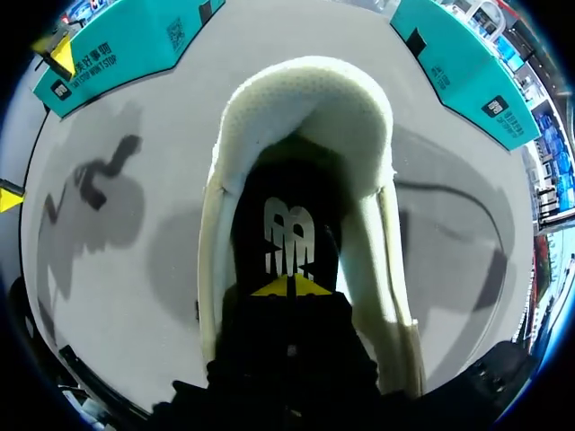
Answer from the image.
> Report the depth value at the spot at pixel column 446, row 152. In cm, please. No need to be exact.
18 cm
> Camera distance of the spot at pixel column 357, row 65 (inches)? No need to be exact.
8 in
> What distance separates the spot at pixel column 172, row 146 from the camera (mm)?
149 mm
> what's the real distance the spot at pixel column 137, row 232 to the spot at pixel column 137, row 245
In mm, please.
12 mm
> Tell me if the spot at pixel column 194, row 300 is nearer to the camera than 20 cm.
yes
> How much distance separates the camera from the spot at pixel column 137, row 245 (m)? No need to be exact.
0.13 m
